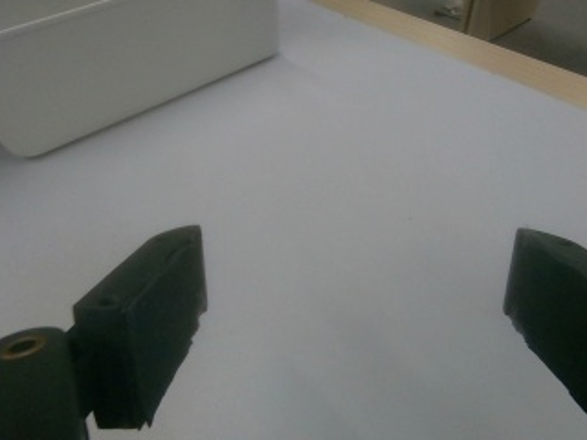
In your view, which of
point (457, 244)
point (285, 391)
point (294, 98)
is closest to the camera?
point (285, 391)

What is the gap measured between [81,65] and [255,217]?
0.589ft

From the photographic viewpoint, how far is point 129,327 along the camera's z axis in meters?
0.066

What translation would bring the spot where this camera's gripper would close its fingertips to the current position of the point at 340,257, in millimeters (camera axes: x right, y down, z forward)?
(13, 16, 129)

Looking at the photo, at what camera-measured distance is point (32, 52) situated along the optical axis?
28.5cm

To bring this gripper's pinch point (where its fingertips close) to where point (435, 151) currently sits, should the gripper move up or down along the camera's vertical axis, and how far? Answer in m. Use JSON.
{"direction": "up", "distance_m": 0.059}

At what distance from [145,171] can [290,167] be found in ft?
0.363

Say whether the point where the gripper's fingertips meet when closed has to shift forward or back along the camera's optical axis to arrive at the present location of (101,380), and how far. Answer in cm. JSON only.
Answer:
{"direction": "back", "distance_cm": 4.3}

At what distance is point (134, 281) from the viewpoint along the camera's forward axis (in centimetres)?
7.4

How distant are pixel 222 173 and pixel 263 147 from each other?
0.130 feet

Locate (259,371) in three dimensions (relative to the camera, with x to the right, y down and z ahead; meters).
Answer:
(-0.017, 0.076, 0.201)

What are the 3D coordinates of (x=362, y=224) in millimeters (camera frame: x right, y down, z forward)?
(45, 3, 257)

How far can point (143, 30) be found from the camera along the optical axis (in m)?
0.319

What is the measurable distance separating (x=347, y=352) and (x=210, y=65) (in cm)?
28.6

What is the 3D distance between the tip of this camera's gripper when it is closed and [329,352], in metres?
0.111

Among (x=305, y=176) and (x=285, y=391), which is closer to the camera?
(x=285, y=391)

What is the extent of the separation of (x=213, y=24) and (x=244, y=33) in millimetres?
33

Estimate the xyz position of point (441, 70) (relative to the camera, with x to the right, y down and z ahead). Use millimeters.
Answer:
(143, -144, 375)

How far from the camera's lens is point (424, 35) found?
0.469 metres

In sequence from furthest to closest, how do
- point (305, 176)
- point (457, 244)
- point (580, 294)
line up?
point (305, 176), point (457, 244), point (580, 294)

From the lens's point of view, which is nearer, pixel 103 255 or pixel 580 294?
pixel 580 294

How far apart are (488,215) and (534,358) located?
9.5cm

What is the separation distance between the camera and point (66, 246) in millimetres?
268

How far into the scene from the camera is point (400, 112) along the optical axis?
334mm

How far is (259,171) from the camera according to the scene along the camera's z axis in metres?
0.300

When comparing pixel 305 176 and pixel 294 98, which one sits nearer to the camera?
pixel 305 176

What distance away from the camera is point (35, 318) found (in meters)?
0.234
